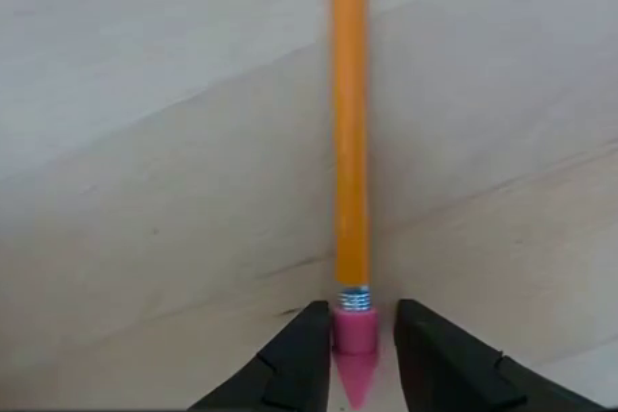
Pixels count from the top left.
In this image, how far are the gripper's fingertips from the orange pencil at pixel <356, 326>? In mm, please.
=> roughly 7 millimeters
